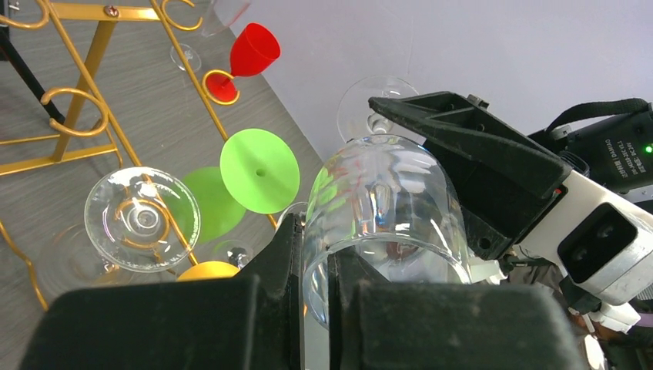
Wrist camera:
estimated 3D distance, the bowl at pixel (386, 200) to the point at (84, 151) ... 498 millimetres
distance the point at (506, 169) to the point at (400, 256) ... 119 millimetres
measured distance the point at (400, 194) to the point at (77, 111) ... 374 millimetres
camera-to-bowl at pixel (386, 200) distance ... 111 millimetres
